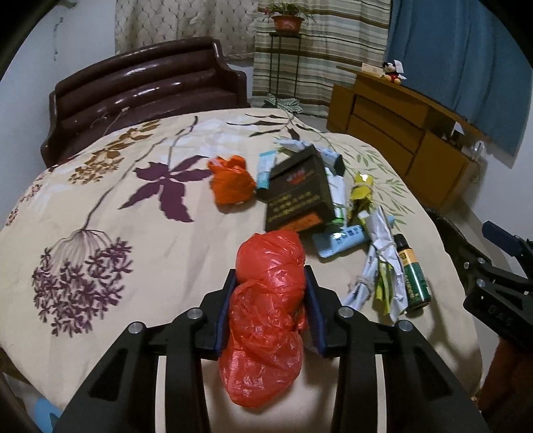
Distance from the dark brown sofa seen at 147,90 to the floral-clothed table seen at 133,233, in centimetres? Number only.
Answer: 200.5
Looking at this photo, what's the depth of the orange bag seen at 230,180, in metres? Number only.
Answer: 0.176
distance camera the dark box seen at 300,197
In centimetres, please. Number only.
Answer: 15.5
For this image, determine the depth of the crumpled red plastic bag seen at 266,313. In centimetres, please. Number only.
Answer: 7.9
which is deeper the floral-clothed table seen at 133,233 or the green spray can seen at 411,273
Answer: floral-clothed table
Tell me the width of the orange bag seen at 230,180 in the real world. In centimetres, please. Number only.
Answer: 4.1
